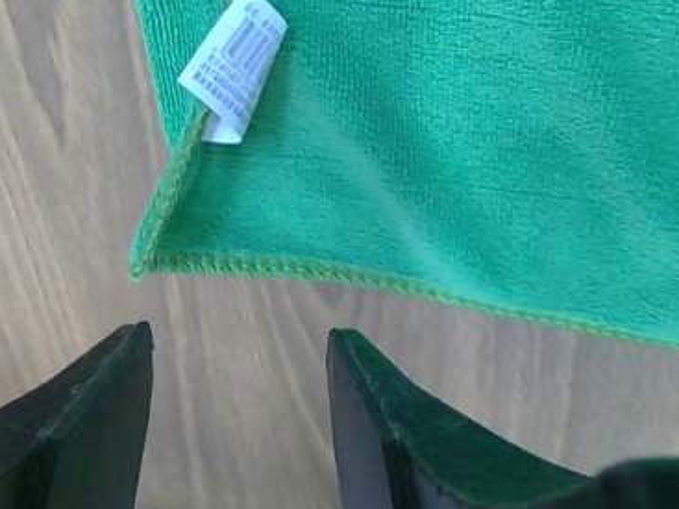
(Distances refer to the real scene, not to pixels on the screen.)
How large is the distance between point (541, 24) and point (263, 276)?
0.10m

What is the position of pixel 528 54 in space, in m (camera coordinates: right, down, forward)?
(0.038, -0.041, 0.153)

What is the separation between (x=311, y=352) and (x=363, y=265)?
38 mm

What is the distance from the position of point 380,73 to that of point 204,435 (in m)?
0.14

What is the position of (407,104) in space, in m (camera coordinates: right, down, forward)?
(0.015, -0.033, 0.165)

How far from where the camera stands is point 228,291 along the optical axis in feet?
0.69

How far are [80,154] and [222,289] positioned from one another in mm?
56

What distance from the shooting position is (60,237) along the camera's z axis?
0.714 ft

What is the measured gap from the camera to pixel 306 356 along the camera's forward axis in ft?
0.71

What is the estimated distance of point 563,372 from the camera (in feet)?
0.64

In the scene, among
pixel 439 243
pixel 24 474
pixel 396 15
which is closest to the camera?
pixel 24 474

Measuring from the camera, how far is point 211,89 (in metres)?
0.15

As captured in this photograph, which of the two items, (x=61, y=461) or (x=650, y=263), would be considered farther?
(x=650, y=263)

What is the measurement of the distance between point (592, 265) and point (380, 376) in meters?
0.08

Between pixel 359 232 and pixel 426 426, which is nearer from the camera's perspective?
pixel 426 426

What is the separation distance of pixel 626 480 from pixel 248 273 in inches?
6.37

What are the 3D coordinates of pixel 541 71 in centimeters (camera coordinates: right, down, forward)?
(4.1, -3.8, 15.3)

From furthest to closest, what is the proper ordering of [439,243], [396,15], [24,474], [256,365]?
1. [256,365]
2. [439,243]
3. [396,15]
4. [24,474]

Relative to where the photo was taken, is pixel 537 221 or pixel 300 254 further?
pixel 300 254

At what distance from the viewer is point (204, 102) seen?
151 millimetres

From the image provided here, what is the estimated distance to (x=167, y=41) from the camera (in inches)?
6.51

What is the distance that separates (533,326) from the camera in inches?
7.47

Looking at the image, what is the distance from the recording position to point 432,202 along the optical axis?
174 millimetres
